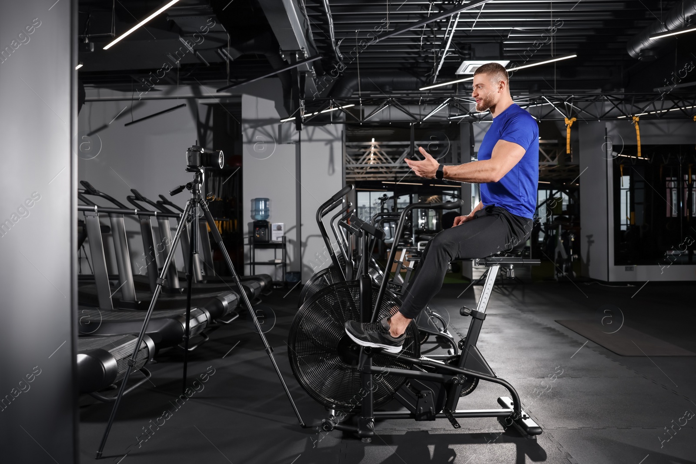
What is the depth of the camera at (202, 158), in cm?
253.7
